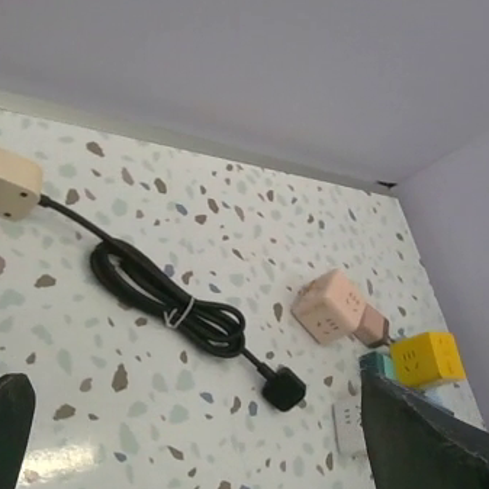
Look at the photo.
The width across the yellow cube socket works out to 75 mm.
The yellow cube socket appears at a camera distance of 669 mm.
